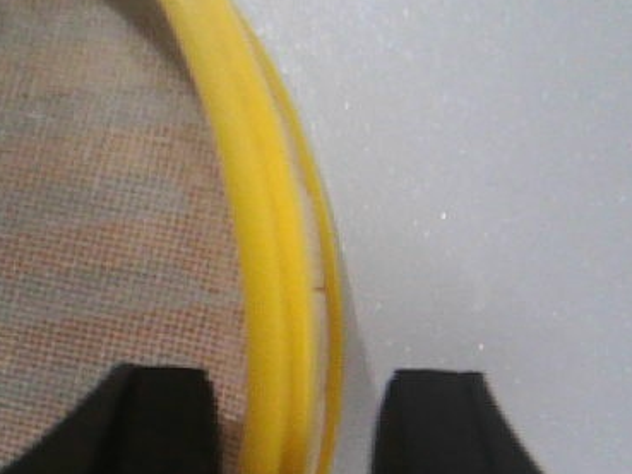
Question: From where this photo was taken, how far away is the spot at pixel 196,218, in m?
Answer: around 0.141 m

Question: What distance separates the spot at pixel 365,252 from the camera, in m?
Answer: around 0.170 m

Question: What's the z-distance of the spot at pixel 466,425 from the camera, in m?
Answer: around 0.102 m

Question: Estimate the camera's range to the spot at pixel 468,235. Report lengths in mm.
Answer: around 168 mm

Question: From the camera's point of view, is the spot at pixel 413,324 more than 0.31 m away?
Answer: no

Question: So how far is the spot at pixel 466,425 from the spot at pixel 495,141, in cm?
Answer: around 8.0 cm

